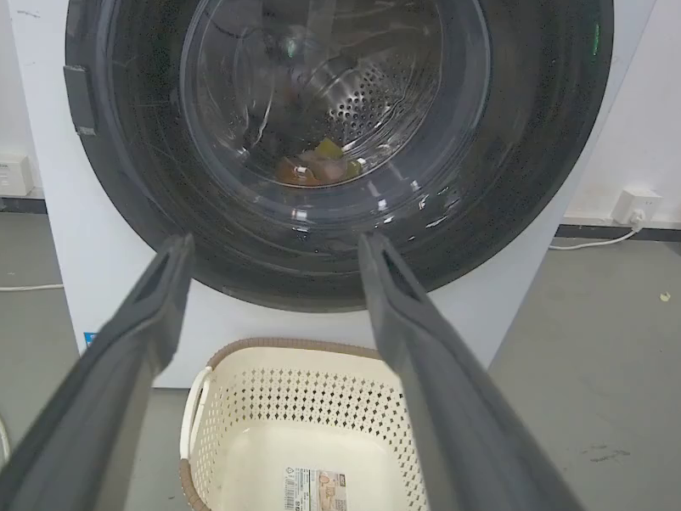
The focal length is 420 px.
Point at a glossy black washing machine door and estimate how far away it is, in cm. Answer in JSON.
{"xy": [130, 136], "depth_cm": 40.6}
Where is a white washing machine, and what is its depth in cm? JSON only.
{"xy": [80, 264], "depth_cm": 50.9}
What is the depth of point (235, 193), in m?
0.489
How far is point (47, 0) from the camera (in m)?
0.364
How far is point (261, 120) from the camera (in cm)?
46.9
